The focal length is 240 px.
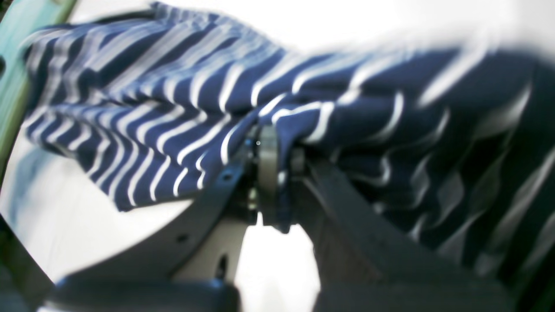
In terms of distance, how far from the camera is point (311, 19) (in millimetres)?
227

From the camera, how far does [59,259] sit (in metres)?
0.307

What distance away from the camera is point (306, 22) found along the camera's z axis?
229 millimetres

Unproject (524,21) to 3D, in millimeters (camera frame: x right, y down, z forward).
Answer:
(169, -93, 159)

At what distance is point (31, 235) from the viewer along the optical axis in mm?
345

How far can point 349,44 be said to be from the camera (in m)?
0.206

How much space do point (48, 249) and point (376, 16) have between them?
0.486 m

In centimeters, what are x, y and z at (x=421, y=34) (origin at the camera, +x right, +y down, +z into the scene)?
(11.2, -9.5, 18.4)

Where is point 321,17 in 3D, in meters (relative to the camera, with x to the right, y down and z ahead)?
(0.041, -0.131, 0.224)

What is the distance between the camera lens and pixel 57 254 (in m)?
0.311

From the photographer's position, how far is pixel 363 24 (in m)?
0.205

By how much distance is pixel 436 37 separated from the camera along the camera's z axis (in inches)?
7.06

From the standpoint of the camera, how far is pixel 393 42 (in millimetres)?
192
